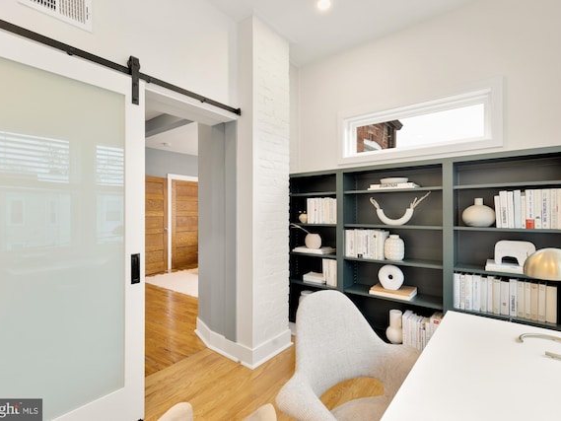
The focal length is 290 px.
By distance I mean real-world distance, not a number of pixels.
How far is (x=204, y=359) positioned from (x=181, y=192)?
4.50 m

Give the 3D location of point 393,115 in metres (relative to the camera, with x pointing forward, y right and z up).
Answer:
(2.71, 1.09, 0.91)

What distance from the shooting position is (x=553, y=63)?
1.96 metres

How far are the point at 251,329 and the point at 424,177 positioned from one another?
2.00 m

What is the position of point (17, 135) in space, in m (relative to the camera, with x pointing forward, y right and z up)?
(1.41, -1.25, 0.36)

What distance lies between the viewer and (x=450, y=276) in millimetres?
2110

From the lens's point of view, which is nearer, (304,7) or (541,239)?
(541,239)

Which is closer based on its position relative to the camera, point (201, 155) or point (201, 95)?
point (201, 95)

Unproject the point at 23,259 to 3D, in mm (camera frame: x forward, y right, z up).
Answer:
(1426, -1240, -238)

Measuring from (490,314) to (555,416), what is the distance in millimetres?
1364

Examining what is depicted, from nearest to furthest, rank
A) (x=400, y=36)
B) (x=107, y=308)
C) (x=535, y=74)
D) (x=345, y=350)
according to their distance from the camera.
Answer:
(x=345, y=350) → (x=107, y=308) → (x=535, y=74) → (x=400, y=36)

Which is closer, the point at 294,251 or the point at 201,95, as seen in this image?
the point at 201,95

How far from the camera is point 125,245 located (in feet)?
5.82

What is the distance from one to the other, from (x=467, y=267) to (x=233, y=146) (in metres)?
2.14

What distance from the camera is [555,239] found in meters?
1.92

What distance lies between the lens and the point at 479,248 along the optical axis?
7.35ft

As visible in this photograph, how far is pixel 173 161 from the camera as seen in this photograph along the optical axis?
629 centimetres

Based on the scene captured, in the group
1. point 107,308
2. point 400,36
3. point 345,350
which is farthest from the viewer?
point 400,36

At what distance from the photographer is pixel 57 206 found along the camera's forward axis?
1.52m

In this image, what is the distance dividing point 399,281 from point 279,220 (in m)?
1.18

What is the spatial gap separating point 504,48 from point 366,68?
1.11m

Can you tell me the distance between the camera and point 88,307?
64.2 inches

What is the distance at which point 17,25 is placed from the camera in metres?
1.44
